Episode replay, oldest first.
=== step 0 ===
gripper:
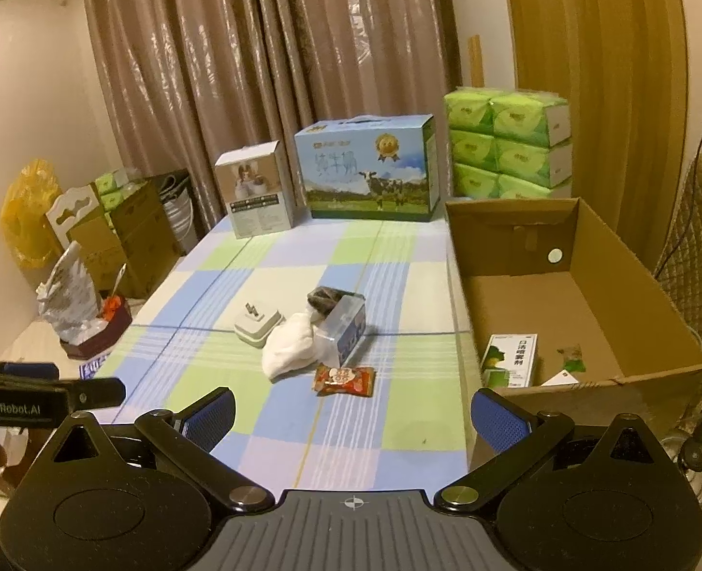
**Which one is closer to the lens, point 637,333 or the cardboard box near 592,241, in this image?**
point 637,333

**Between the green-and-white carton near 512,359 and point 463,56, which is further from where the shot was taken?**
point 463,56

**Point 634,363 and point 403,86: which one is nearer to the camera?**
point 634,363

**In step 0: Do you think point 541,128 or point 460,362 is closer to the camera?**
point 460,362

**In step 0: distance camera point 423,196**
68.6 centimeters

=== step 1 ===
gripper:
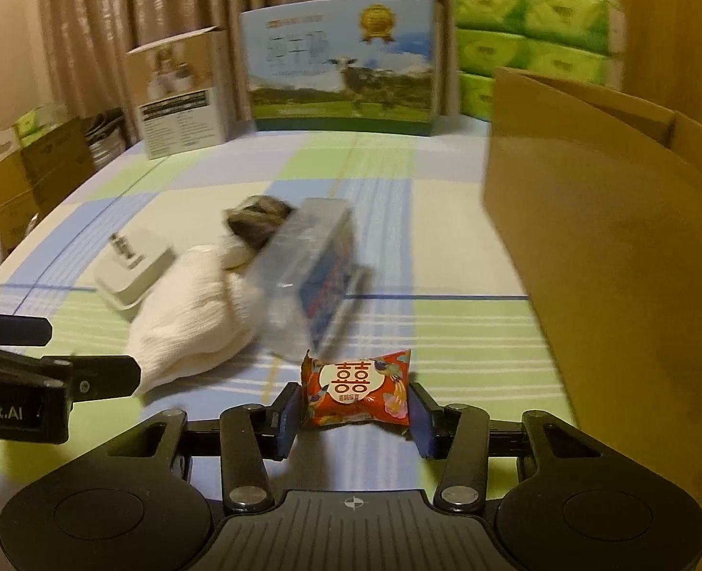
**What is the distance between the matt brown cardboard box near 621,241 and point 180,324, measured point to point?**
19.9 centimeters

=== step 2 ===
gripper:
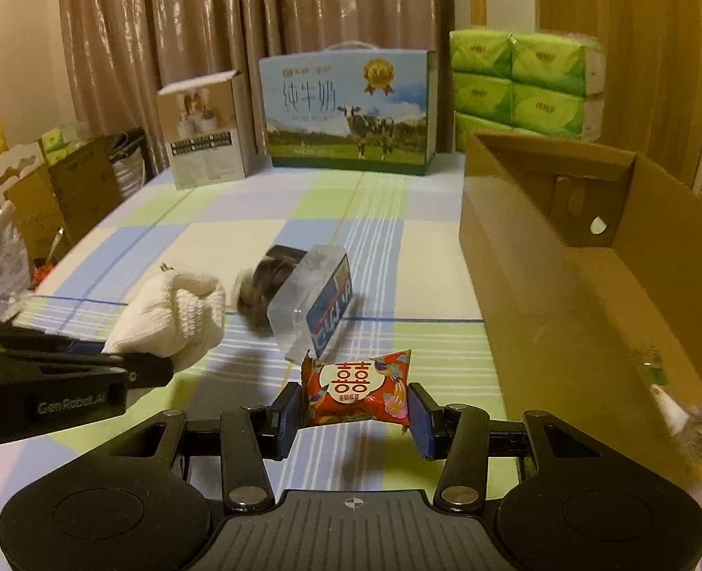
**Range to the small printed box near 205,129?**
52.0 centimeters

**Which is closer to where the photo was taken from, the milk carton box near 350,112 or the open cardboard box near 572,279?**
the open cardboard box

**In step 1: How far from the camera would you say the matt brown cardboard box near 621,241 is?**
11.0 centimeters

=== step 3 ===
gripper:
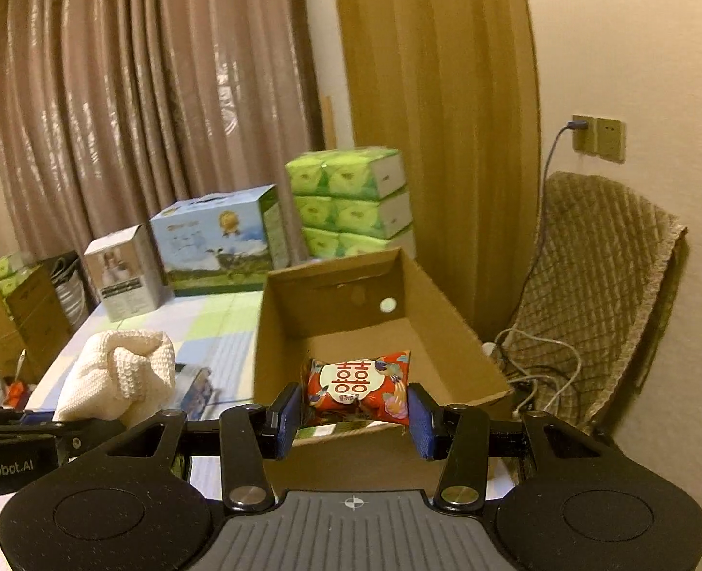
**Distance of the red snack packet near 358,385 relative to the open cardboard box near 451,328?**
27.3 centimeters

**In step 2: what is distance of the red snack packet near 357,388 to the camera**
13.8 centimeters

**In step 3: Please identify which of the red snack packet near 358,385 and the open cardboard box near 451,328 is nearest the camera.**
the red snack packet

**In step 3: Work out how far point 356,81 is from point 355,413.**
76.6 centimeters

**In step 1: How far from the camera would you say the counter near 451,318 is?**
20.9 centimeters

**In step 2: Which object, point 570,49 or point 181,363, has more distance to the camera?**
point 570,49

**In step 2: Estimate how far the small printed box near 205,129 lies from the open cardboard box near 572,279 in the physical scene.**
57.0 centimeters

